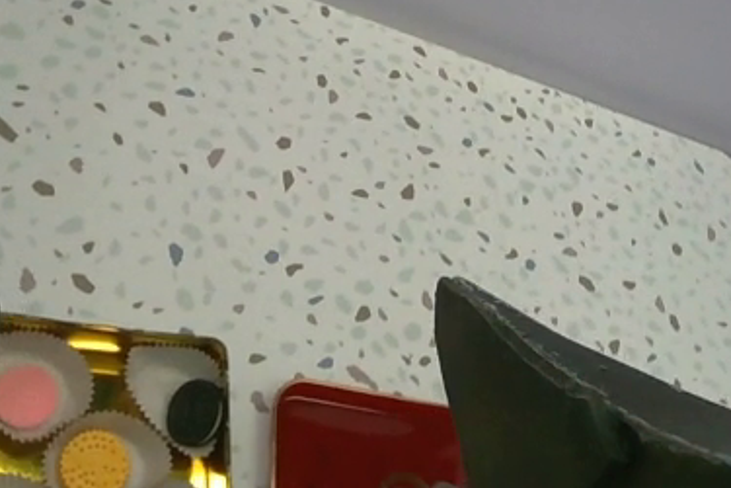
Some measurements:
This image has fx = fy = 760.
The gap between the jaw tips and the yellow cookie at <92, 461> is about 40.8 cm.
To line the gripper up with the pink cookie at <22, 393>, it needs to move 14.5 cm left.
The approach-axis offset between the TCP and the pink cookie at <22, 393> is 14.3 cm.
